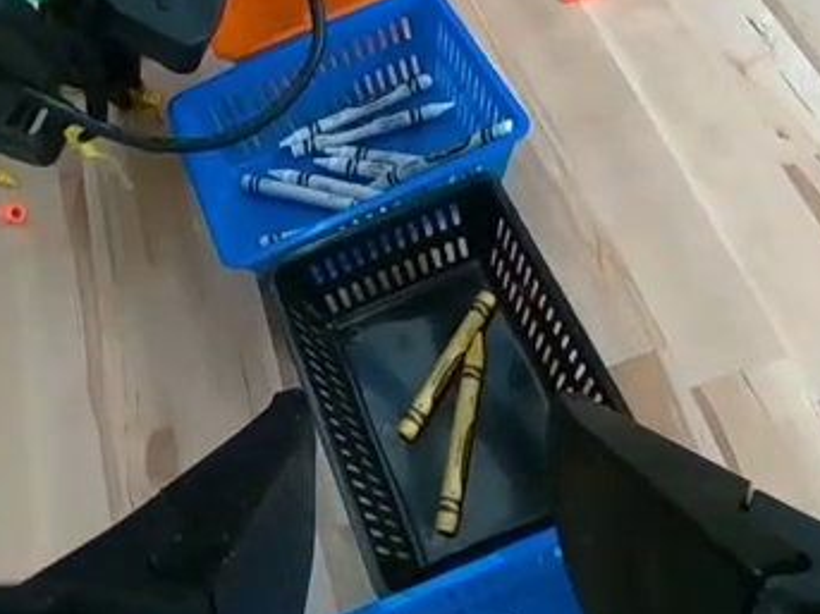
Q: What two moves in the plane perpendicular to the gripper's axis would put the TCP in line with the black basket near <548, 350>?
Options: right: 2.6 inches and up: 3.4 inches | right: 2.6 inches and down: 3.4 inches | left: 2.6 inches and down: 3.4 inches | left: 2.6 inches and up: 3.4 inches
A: right: 2.6 inches and down: 3.4 inches
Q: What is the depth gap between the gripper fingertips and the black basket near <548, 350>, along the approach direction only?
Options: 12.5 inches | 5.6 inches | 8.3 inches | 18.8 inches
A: 8.3 inches
